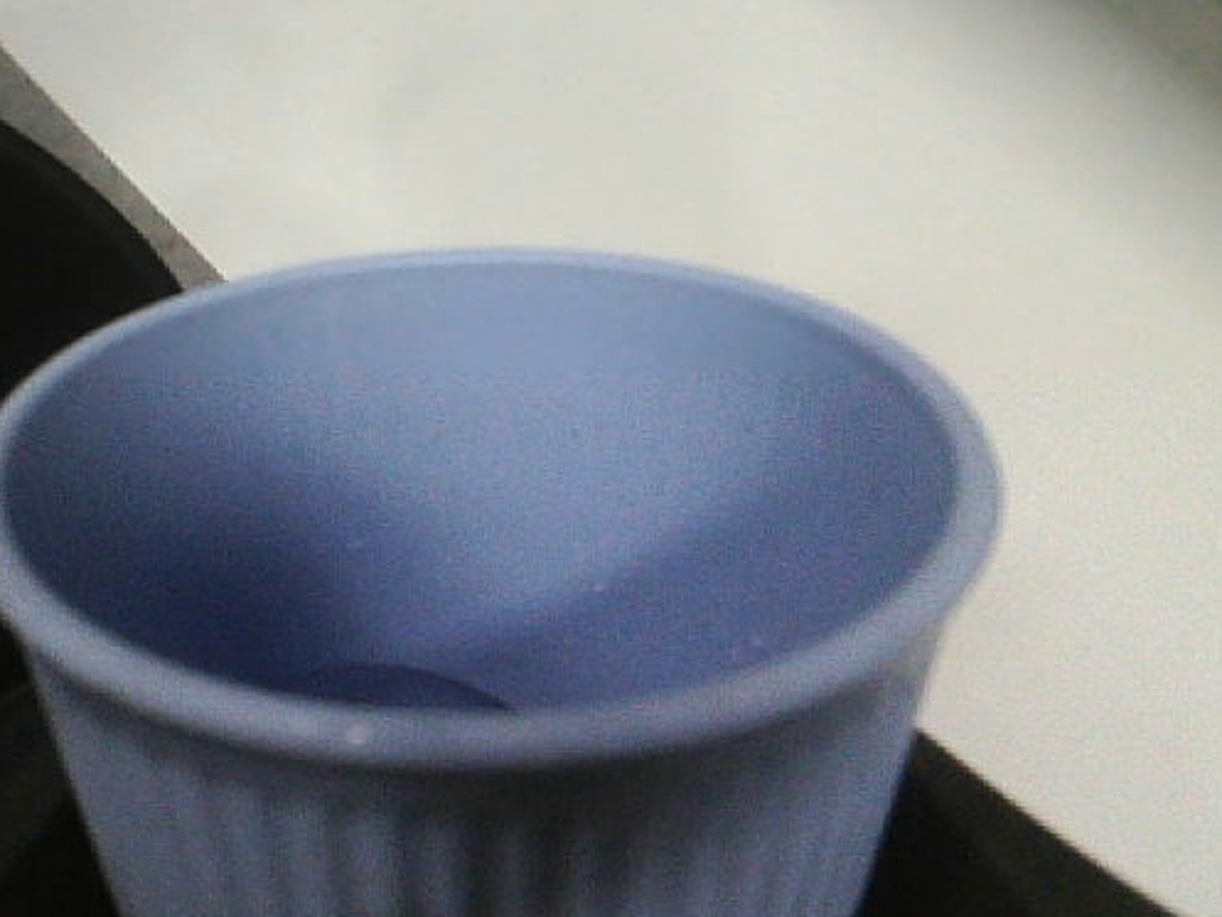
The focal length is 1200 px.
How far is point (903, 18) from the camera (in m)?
0.338
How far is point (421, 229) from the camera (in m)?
0.439
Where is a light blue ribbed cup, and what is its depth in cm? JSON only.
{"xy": [618, 534], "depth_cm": 13.8}
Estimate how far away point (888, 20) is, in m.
0.339
